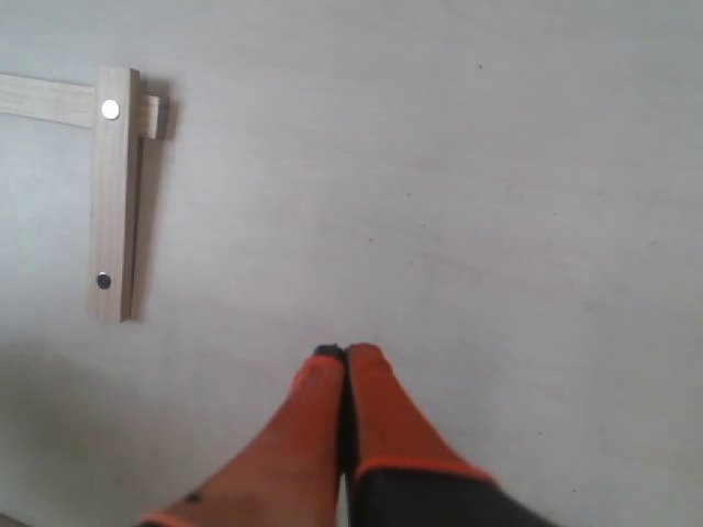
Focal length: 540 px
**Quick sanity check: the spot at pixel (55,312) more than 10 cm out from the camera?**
Yes.

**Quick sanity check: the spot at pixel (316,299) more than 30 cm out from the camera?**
No.

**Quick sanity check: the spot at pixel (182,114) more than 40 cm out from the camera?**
No.

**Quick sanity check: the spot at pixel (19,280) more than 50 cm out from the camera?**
No.

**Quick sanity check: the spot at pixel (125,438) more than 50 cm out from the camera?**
No.

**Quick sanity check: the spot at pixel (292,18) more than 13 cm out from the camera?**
Yes.

